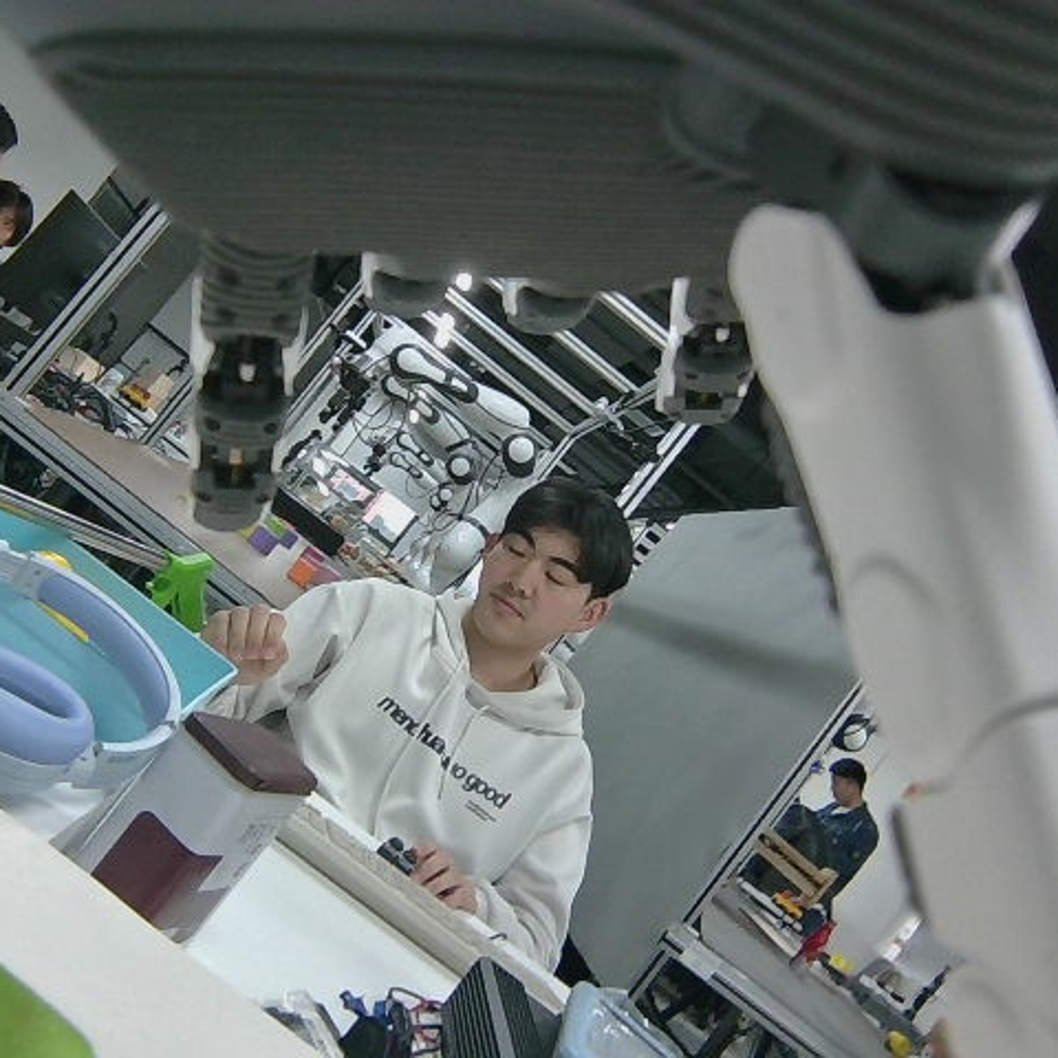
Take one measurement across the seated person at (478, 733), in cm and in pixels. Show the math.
True span ≈ 50.9 cm
Edge pixels: (422, 593), (563, 942)
Span in the image = √((563 − 422)² + (942 − 593)²) = 376 px
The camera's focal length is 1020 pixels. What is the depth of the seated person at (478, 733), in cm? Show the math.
Depth = focal length × true span / span in the image = 1020 × 50.9 / 376 = 138.1 cm
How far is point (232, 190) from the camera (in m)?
0.09
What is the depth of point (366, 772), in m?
1.32
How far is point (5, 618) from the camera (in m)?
0.62
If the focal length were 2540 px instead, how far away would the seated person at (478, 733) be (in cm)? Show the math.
Depth = focal length × true span / span in the image = 2540 × 50.9 / 376 = 343.8 cm
